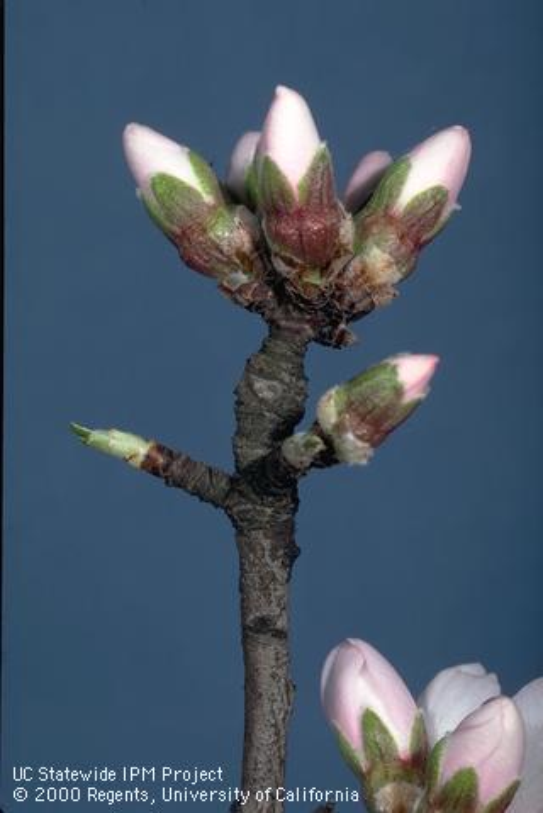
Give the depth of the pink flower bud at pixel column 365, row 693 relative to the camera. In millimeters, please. 157 mm
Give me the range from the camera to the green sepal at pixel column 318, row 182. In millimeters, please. 156 mm
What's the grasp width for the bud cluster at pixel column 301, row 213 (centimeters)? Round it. 2 cm
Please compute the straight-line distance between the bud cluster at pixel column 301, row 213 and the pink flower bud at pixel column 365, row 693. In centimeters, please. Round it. 3 cm
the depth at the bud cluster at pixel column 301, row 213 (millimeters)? 155 mm
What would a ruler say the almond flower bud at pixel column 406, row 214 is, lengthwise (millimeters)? 16 mm
